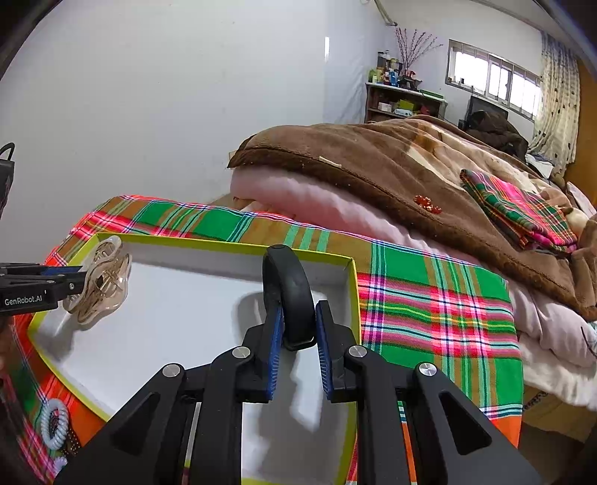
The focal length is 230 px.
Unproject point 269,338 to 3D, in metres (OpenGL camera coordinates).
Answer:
(-0.010, -0.034, -0.084)

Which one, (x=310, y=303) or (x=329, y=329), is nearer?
(x=329, y=329)

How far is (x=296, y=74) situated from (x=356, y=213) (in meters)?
1.253

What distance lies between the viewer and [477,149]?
2.081ft

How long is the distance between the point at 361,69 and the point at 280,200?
196.5 centimetres

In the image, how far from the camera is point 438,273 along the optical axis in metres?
0.189

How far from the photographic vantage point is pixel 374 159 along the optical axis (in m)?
0.381

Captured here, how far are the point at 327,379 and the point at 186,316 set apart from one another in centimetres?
13.2

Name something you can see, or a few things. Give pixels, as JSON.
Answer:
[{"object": "pale blue spiral hair tie", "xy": [54, 424]}]

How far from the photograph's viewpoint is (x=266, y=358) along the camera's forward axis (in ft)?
0.237

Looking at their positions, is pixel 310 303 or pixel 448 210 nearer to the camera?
pixel 310 303

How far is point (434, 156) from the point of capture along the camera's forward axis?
21.02 inches

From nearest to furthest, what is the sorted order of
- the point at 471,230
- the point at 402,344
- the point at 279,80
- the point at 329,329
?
1. the point at 329,329
2. the point at 402,344
3. the point at 471,230
4. the point at 279,80

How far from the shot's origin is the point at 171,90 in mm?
645

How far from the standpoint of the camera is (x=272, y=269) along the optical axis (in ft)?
0.426

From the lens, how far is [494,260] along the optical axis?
0.791ft

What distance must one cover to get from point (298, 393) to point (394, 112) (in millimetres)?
2237

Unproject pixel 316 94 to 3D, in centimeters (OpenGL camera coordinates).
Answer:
(12.9, 103.6, -127.5)
